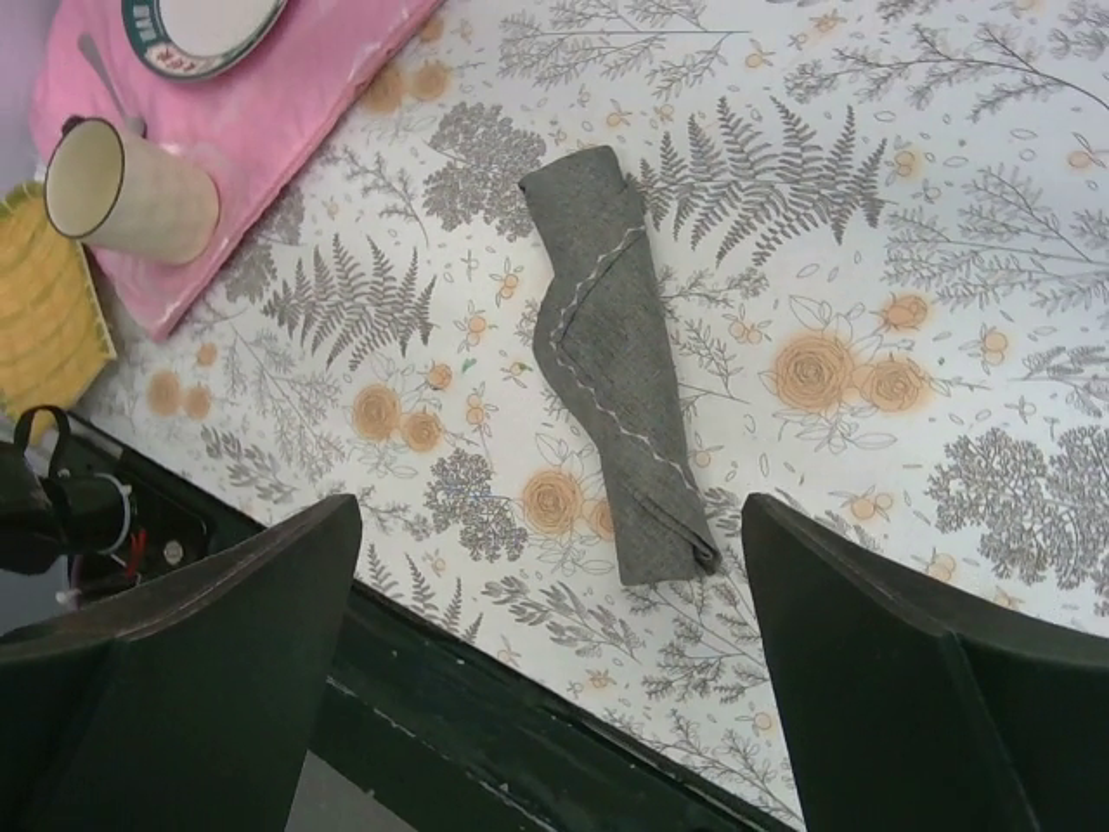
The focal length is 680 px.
Query: What would you say the width of the cup is? Measure in millimeters. Roughly is fine.
Result: 81 mm
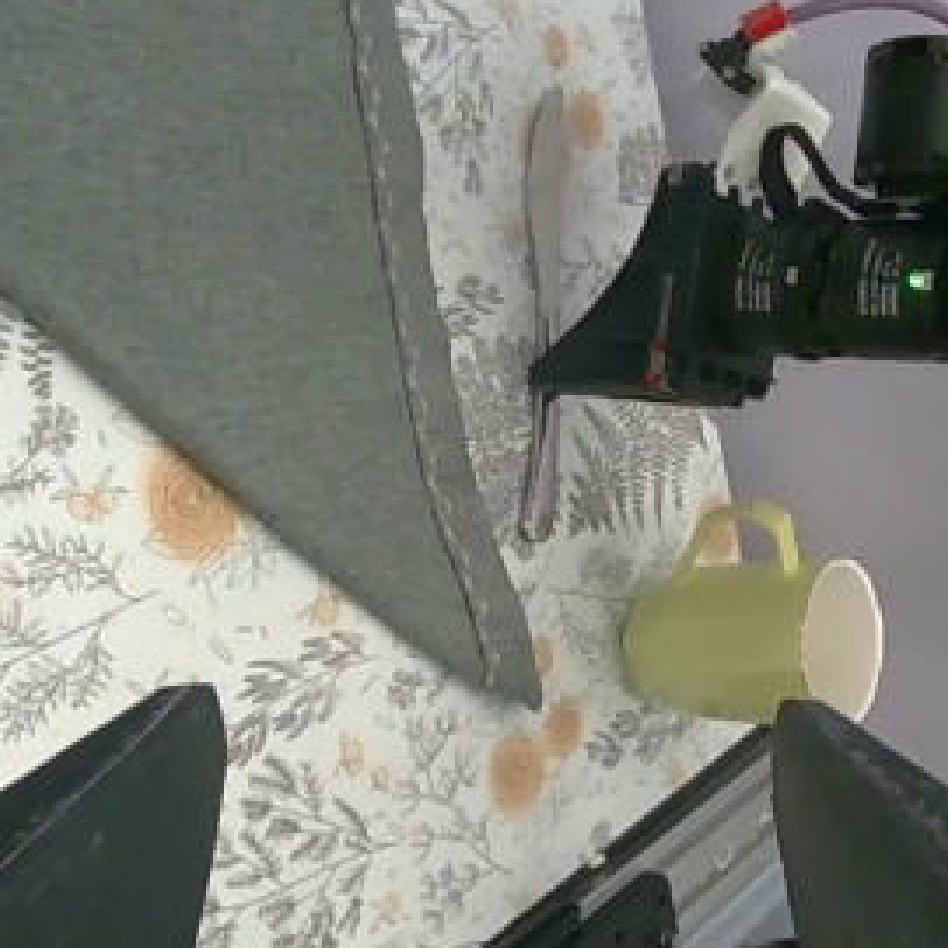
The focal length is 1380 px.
Query: What would you say the width of the yellow-green mug is? Measure in millimeters. Roughly is fine.
Result: 123 mm
